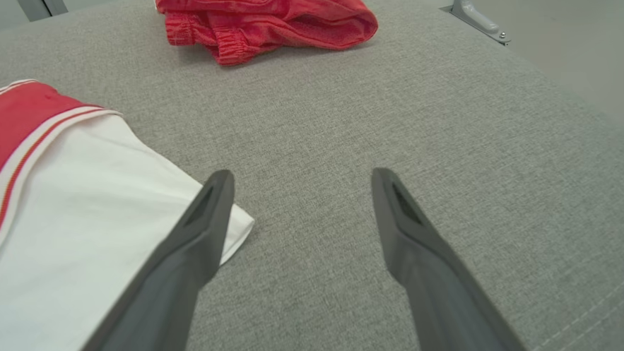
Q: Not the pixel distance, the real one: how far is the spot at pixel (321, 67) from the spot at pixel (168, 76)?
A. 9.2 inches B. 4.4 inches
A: B.
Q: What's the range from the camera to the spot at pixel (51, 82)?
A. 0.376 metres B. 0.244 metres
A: B.
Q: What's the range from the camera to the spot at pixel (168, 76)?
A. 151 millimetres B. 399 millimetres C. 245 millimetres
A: C.
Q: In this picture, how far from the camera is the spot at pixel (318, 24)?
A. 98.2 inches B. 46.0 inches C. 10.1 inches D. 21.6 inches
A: C.
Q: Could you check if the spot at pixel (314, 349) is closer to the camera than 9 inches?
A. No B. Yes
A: B.
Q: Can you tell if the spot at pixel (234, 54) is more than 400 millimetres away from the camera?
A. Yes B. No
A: B.
